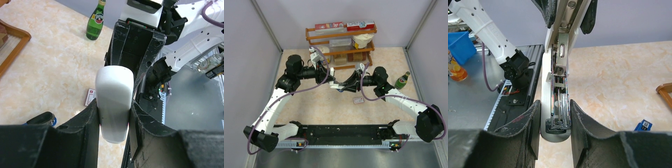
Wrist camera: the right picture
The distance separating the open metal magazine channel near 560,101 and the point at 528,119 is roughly 4.9 centimeters.
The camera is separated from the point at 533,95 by 52.7 centimeters.
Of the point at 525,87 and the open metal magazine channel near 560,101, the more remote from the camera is the point at 525,87.
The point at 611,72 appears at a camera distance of 55.6 centimeters.
